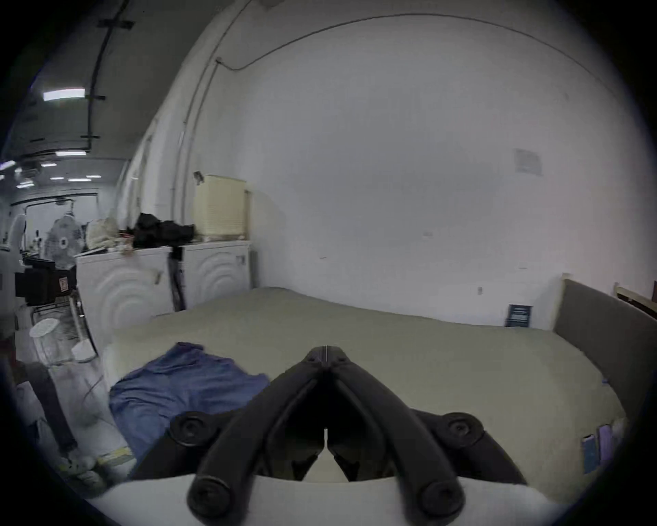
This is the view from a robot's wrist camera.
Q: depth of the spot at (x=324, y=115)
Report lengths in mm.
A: about 1159 millimetres
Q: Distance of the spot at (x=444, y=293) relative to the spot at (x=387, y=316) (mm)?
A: about 357 millimetres
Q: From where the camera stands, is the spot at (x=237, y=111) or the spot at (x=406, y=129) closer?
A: the spot at (x=406, y=129)
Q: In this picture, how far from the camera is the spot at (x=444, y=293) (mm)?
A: about 964 millimetres
